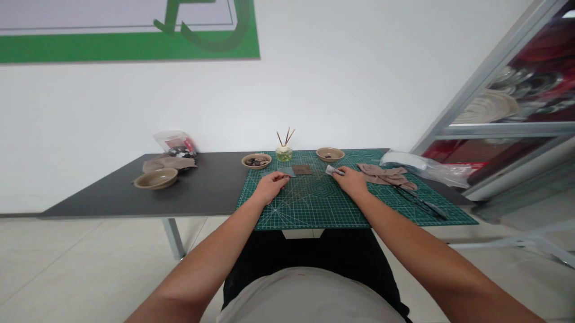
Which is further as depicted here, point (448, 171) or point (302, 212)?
point (448, 171)

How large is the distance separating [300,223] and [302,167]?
0.270 metres

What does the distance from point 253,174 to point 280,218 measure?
0.746ft

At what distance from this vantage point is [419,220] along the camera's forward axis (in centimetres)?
34.9

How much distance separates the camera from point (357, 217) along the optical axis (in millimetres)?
355

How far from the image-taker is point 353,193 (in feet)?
1.209

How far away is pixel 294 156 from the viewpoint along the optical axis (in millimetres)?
626

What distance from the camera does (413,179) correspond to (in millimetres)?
480

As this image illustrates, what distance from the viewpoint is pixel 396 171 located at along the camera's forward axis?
486 millimetres

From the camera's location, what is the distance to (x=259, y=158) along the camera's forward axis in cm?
55.8

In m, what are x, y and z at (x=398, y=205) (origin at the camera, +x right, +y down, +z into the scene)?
(0.310, 0.159, 0.382)

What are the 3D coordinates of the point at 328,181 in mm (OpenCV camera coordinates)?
(146, 89, 473)

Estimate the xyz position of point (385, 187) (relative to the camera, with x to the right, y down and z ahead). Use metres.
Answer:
(0.317, 0.107, 0.442)

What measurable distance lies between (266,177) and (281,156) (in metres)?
0.216

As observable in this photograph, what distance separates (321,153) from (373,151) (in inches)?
10.13

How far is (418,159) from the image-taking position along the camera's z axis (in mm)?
519

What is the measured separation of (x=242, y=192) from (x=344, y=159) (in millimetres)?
445

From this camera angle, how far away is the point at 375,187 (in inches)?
17.46

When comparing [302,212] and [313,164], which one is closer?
[302,212]

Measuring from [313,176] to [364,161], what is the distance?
0.255m
